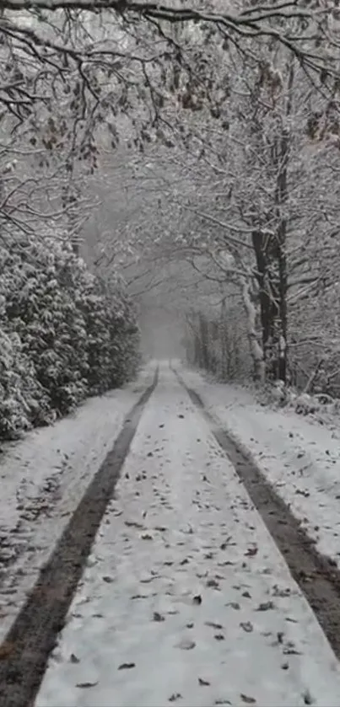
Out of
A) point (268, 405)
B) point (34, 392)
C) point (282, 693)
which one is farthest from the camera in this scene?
point (268, 405)

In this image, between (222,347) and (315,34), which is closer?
(315,34)

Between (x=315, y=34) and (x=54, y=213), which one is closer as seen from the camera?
(x=315, y=34)

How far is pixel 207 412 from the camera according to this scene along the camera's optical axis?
1914 cm

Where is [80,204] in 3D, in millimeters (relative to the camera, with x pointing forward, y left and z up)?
(12758, 1713, 2861)

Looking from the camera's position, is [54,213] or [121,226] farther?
[121,226]

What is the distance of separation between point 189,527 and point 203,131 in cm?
1169

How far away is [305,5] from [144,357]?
6715cm

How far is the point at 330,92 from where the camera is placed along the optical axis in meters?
6.34

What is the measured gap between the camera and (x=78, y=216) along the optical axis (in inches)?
516

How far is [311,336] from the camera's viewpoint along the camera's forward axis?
22.7 metres

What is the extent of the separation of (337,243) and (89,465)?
11280 mm

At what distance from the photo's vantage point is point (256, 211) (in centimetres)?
1938

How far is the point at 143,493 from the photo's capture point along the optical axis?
9.20 m

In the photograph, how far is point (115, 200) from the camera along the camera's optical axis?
1206 inches

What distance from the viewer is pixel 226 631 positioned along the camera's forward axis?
488 cm

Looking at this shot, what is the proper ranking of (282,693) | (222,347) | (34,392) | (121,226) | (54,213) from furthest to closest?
(222,347), (121,226), (34,392), (54,213), (282,693)

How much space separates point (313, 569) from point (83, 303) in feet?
57.9

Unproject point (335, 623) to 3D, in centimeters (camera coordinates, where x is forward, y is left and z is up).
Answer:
(491, -122, -200)

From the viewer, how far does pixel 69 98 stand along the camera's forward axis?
7.78m

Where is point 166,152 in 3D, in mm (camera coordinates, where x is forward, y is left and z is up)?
(18922, 96, 5729)

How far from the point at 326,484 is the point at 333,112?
16.5ft

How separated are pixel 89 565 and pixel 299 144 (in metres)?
14.8
